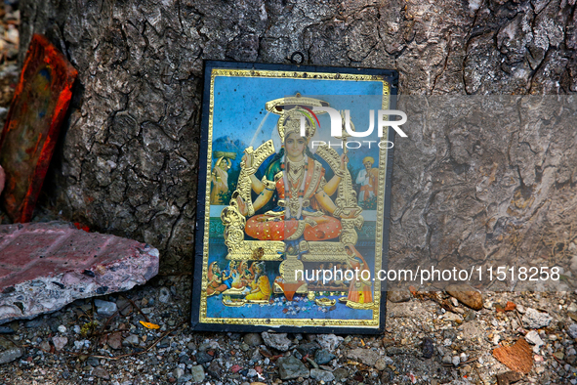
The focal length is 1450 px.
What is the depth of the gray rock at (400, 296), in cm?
143.1
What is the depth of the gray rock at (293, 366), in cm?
137.0
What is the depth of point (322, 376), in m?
1.368
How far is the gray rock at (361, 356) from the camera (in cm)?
138.8
